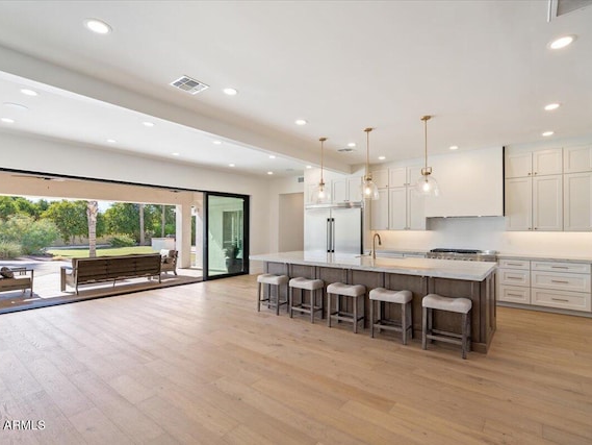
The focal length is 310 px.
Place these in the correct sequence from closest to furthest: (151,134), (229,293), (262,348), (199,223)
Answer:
(262,348) < (151,134) < (229,293) < (199,223)

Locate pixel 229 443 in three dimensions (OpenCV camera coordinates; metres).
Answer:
(-0.42, 1.39, 1.96)

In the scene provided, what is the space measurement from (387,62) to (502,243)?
4.51 m

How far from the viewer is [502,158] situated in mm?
5276

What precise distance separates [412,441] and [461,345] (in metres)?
1.72

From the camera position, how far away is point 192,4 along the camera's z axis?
1995 millimetres

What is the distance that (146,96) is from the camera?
339 centimetres

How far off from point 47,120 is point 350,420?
5093mm

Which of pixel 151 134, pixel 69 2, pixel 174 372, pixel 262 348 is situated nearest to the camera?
pixel 69 2

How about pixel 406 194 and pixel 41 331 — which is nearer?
pixel 41 331

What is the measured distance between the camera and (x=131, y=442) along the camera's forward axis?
1.98 metres

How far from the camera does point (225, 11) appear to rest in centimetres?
206

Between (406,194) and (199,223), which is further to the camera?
(199,223)

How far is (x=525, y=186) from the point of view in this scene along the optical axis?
16.9 feet

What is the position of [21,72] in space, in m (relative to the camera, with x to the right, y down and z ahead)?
(-2.28, -1.24, 2.62)

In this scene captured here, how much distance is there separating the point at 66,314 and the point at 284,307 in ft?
11.2

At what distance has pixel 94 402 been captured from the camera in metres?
2.42

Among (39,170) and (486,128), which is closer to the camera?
(486,128)

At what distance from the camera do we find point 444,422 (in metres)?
2.12

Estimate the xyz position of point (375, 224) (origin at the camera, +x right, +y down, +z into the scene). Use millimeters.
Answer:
(1729, 43, 6709)

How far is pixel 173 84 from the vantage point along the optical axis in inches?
122

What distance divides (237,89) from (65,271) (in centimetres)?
615

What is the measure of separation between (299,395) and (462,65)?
3.12 meters
